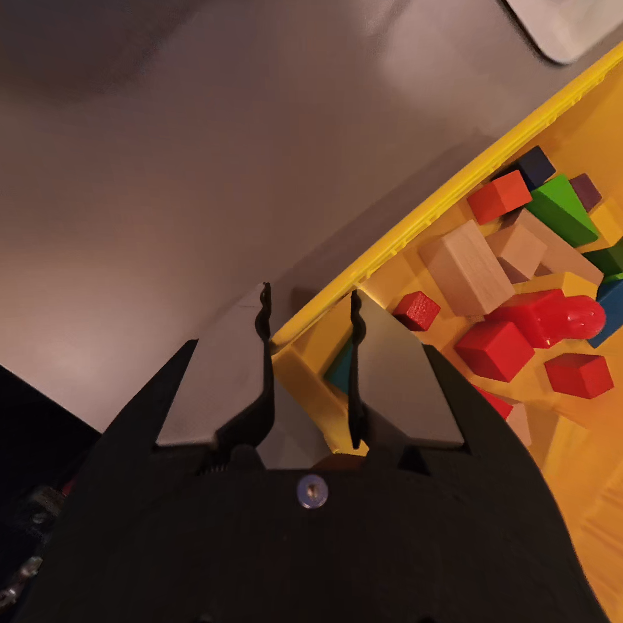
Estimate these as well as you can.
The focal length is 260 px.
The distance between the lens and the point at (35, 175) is 16.1 centimetres.
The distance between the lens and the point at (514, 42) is 23.7 centimetres.
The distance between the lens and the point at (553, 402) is 21.4 centimetres.
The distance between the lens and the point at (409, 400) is 7.2 centimetres.
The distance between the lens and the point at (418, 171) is 21.1 centimetres.
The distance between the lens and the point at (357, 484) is 5.1 centimetres.
